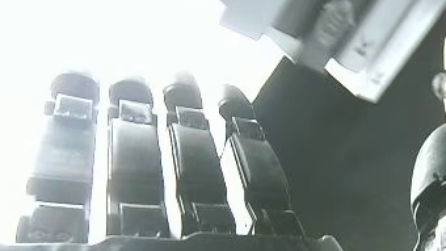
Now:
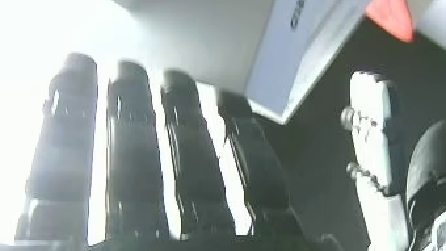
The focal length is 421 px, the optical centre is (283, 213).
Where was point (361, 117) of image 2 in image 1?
out of view
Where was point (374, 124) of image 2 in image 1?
out of view
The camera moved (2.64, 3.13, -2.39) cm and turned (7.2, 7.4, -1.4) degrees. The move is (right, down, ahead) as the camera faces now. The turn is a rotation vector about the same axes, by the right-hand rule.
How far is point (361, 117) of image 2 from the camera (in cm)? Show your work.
Same point in image 1: out of view, so can't triangulate
Estimated depth ≈ 38.5 cm
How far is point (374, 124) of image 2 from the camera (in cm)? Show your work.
Same point in image 1: out of view, so can't triangulate
Estimated depth ≈ 36.8 cm
